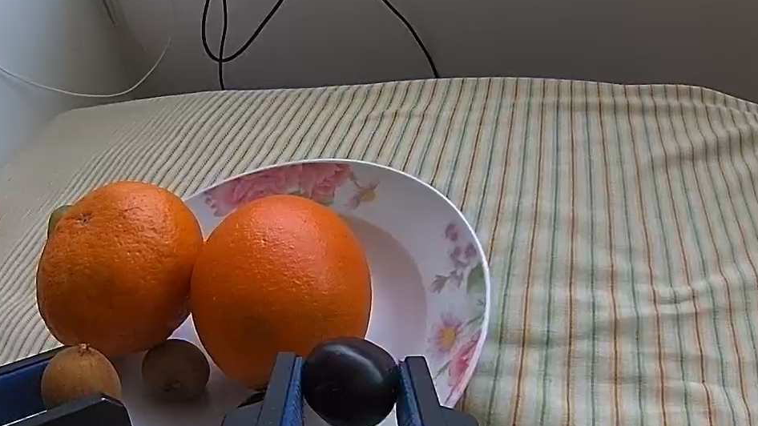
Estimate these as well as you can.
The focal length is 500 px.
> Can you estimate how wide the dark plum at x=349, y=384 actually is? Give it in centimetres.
2.4
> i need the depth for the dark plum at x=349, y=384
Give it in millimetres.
113
